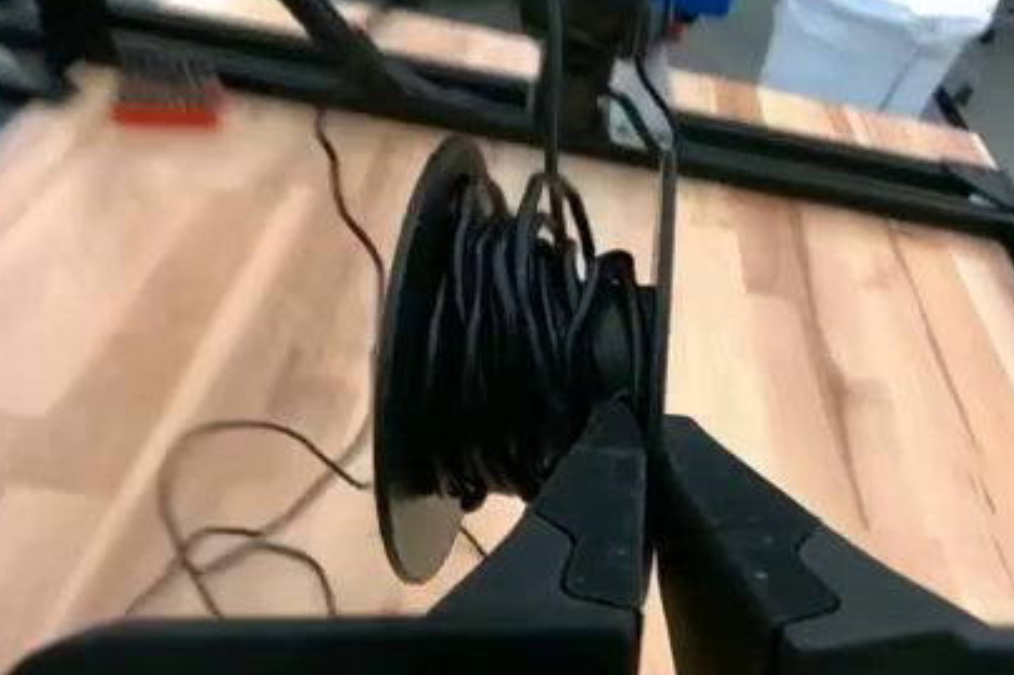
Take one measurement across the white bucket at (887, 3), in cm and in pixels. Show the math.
True size ≈ 37.8 cm
Opposite edges: (779, 2), (966, 42)
Size in the image = √((966 - 779)² + (42 - 2)²) = 191 px
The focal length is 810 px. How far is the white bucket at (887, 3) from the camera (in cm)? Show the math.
Depth = focal length · true size / size in the image = 810 · 37.8 / 191 = 160.3 cm
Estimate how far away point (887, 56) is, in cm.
159.5
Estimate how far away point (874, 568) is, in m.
0.066
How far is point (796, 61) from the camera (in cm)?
167.3
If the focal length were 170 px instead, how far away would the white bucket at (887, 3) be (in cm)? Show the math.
Depth = focal length · true size / size in the image = 170 · 37.8 / 191 = 33.6 cm
